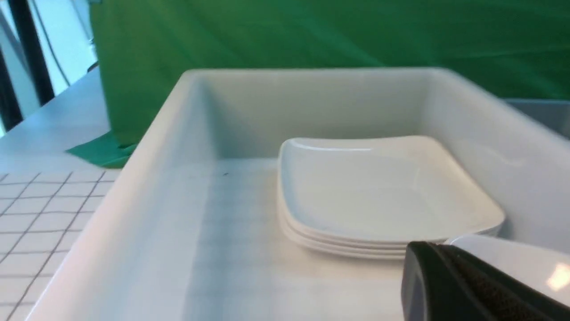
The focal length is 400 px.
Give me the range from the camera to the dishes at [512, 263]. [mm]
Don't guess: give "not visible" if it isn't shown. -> 328 mm.
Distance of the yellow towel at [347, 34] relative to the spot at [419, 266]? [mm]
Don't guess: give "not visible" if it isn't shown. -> not visible
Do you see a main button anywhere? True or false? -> False.
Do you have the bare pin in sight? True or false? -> False.
